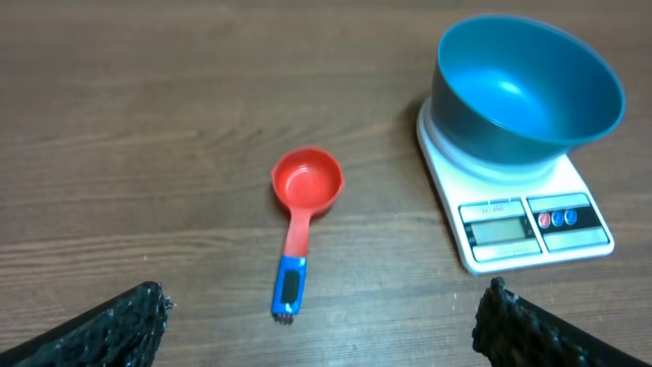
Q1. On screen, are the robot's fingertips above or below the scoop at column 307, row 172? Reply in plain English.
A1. The robot's fingertips appear below the scoop at column 307, row 172 in the picture.

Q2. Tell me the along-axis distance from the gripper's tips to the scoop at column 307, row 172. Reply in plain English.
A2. The forward distance from the fingertips along the tool axis to the scoop at column 307, row 172 is 23.6 centimetres.

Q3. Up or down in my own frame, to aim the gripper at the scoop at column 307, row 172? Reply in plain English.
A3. In the gripper's frame, pointing straight at the scoop at column 307, row 172 requires the gripper to move down.

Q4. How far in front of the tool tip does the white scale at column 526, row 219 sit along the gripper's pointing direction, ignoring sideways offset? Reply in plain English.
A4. Depth-wise, along the approach, the white scale at column 526, row 219 lies in front of the fingers by 19.7 centimetres.

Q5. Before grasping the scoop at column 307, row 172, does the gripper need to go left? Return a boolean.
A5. True

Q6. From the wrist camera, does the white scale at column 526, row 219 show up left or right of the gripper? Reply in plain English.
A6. Relative to the end effector, the white scale at column 526, row 219 falls on the right.

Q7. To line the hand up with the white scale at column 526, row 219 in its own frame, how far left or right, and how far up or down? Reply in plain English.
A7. Aligning the claw with the white scale at column 526, row 219 in the gripper frame takes 19.0 centimetres to the right and 9.6 centimetres down.

